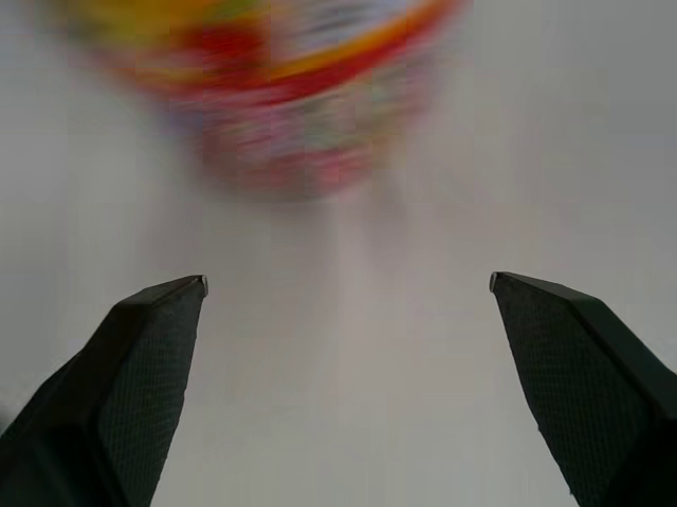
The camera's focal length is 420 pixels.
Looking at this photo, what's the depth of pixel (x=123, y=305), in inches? ~3.0 inches
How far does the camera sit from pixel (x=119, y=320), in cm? ~7.2 centimetres
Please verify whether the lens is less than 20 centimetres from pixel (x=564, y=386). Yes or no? yes
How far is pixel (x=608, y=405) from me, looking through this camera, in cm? ~6.4 centimetres
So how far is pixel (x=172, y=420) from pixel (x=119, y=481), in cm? ~2.0 centimetres
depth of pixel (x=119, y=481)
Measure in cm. ~6.1 centimetres
